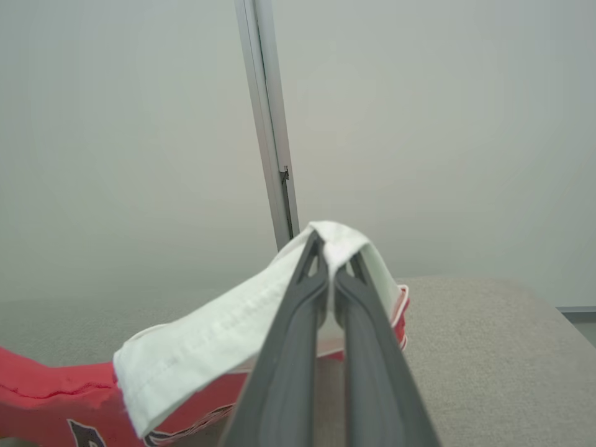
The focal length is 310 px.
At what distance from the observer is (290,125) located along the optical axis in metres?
0.66

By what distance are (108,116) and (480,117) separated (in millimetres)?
808

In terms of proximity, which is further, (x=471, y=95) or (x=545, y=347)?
(x=471, y=95)

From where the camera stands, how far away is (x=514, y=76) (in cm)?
55.2

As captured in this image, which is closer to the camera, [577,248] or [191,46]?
[191,46]

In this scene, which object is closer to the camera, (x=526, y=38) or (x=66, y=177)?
(x=526, y=38)

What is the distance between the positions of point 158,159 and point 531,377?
788mm

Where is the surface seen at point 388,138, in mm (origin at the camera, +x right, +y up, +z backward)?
(199, 186, -643)

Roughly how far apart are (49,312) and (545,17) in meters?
1.04

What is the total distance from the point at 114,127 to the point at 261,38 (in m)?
0.39

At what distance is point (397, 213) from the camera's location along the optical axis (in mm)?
712

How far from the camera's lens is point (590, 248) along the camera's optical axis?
675 millimetres

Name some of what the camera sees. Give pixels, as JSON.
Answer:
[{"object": "white sleeve", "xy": [337, 239]}]

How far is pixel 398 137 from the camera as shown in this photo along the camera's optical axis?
63.9cm

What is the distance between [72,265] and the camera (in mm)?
902

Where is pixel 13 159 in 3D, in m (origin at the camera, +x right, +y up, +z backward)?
(-0.684, 0.153, -0.784)

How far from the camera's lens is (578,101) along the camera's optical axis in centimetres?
54.9

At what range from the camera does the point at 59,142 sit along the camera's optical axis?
29.55 inches
